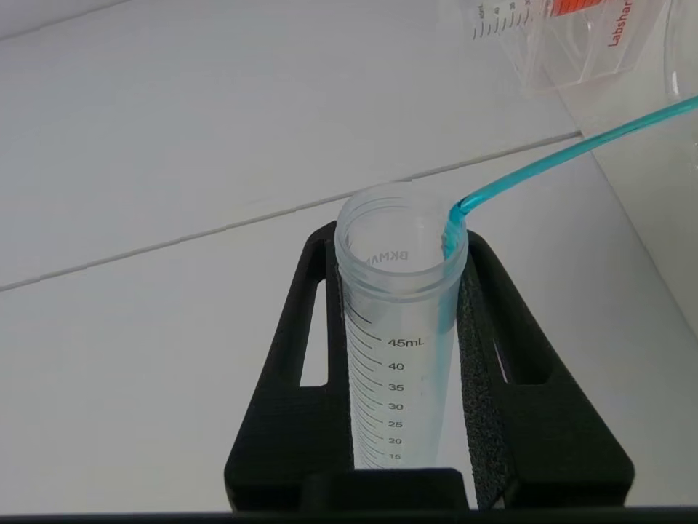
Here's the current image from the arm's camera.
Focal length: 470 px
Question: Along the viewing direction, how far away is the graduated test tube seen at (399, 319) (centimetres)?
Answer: About 11.2 cm.

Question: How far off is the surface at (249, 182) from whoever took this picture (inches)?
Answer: About 18.0 in.

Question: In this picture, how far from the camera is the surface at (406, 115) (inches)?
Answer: About 18.0 in.

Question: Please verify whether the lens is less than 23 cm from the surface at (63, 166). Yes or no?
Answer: No.

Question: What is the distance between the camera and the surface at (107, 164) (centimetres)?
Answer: About 50.1 cm.

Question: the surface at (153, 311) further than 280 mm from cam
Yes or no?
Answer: Yes.

